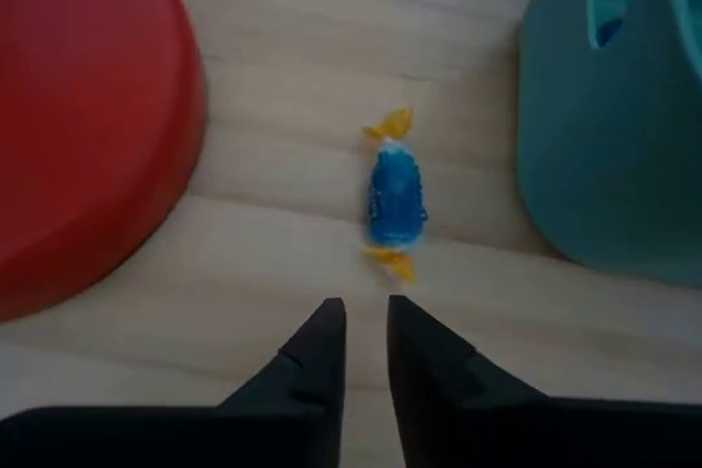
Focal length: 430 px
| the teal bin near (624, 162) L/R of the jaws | Right |
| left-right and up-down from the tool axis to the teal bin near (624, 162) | Right: 6 centimeters, up: 4 centimeters |
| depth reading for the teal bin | 10 centimeters |
